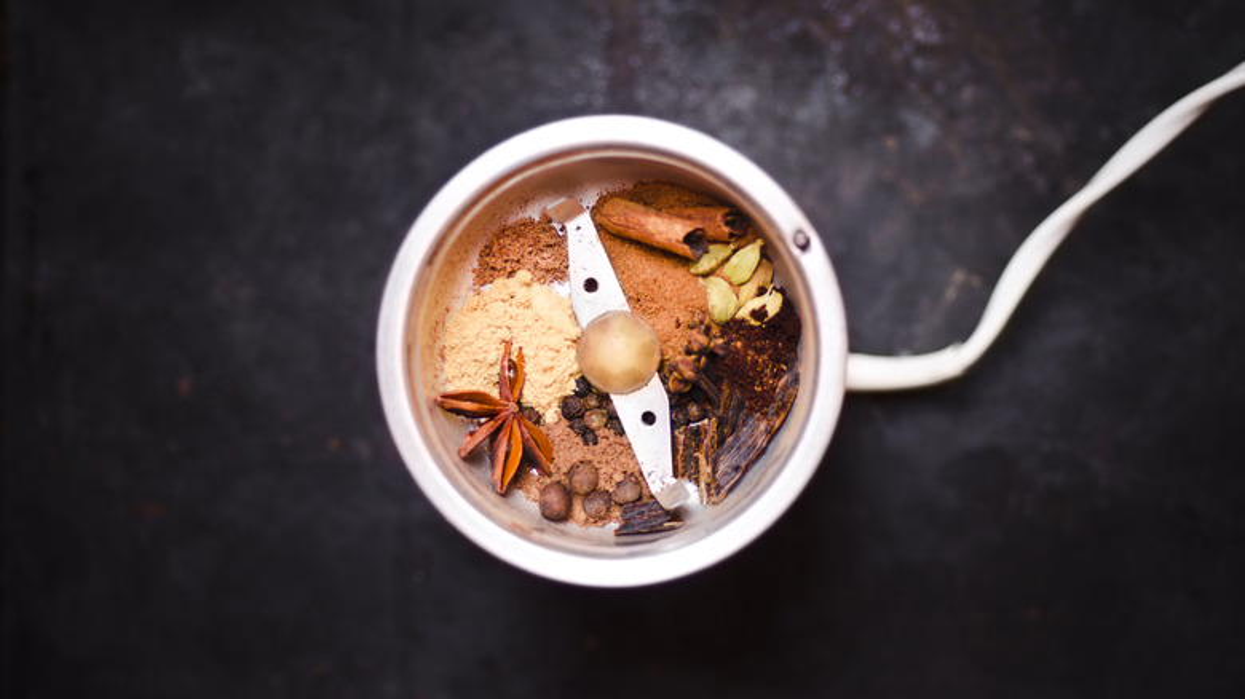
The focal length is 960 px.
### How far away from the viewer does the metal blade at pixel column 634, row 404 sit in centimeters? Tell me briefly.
Close to 19.7 centimetres.

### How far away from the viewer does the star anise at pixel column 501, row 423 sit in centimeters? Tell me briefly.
Close to 19.6 centimetres.

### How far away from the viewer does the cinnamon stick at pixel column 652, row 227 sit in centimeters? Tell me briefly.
Close to 19.1 centimetres.

